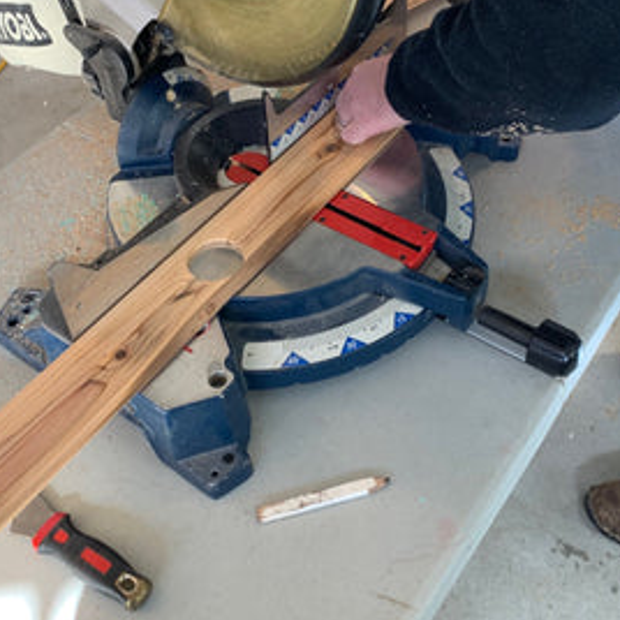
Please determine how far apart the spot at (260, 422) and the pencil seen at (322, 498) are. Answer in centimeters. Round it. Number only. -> 9
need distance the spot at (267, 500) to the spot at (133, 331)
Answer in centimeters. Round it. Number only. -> 18
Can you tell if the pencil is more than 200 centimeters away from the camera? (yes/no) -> No.
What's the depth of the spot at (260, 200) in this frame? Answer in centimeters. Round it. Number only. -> 86
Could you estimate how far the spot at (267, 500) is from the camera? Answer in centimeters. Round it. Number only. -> 78
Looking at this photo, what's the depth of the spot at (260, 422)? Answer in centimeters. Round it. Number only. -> 83
